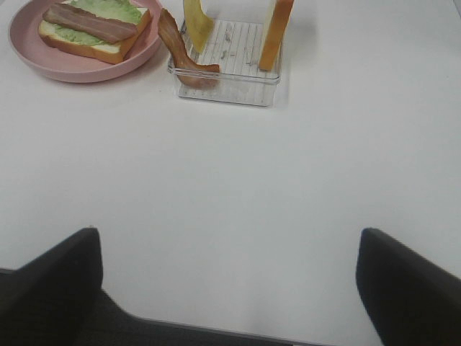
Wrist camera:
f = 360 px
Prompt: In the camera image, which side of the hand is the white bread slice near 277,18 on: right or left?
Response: right

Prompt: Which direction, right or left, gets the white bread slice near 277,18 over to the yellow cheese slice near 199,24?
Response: left

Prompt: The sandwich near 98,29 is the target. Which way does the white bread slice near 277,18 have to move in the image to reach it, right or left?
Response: left

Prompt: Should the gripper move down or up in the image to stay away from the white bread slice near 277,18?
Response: down

